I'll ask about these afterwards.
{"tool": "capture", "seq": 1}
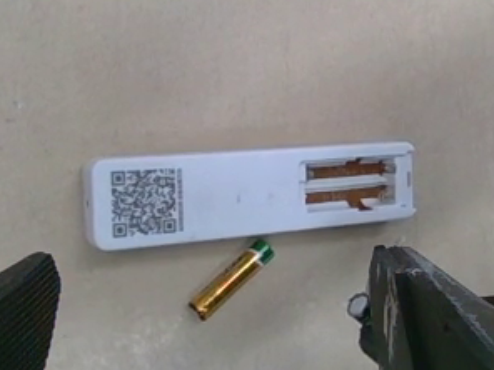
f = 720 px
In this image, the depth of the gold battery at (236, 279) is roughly three hundred seven millimetres.
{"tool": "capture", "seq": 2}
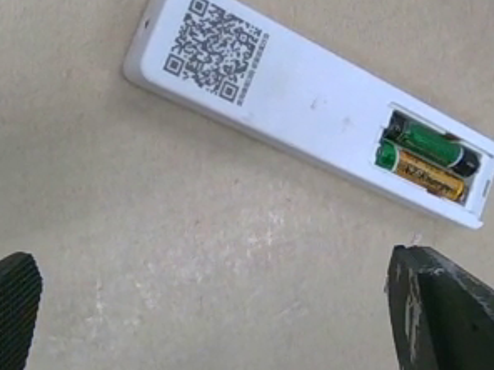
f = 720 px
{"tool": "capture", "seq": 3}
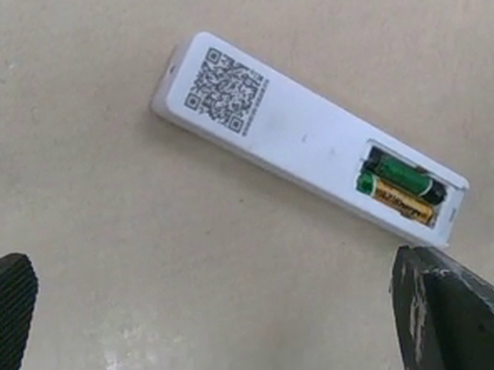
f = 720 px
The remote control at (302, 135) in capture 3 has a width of thirty-six millimetres.
